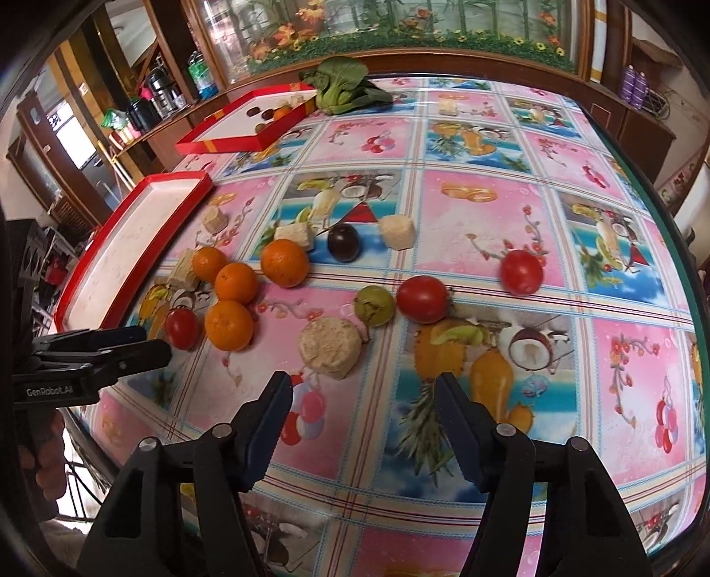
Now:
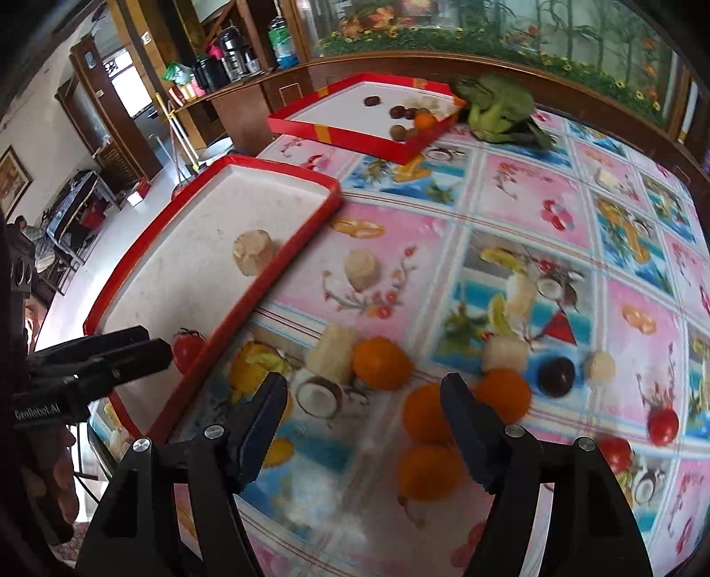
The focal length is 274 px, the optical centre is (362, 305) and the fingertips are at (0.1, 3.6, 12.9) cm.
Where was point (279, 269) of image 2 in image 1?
[168, 236]
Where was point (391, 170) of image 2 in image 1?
[252, 157]
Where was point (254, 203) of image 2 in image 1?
[162, 204]
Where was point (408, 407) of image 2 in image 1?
[217, 282]
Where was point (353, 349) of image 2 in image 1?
[193, 258]
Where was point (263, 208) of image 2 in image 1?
[167, 205]
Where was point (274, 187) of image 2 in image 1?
[176, 191]
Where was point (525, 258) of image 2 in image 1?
[334, 179]
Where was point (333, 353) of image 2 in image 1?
[182, 264]
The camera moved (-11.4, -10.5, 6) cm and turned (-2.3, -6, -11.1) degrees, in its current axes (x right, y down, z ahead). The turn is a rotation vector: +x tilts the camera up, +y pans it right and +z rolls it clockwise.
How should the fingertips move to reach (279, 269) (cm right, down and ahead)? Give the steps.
Same point in image 1: (168, 236)
Lens distortion: too large to triangulate
Depth ≈ 21.7 cm
Right of the camera ≈ -6.8 cm
Down from the camera ≈ -3.0 cm
From the fingertips = (right, down, depth) - fingertips = (-6.8, -3.0, 21.7) - (0.1, 3.6, 12.9) = (-6.9, -6.6, 8.8) cm
Between the fingers? no
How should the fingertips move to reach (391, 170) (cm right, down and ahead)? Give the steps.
Same point in image 1: (252, 157)
Lens distortion: too large to triangulate
Depth ≈ 28.4 cm
Right of the camera ≈ 3.3 cm
Down from the camera ≈ -15.4 cm
From the fingertips = (right, down, depth) - fingertips = (3.3, -15.4, 28.4) - (0.1, 3.6, 12.9) = (3.2, -19.0, 15.5) cm
Between the fingers? no
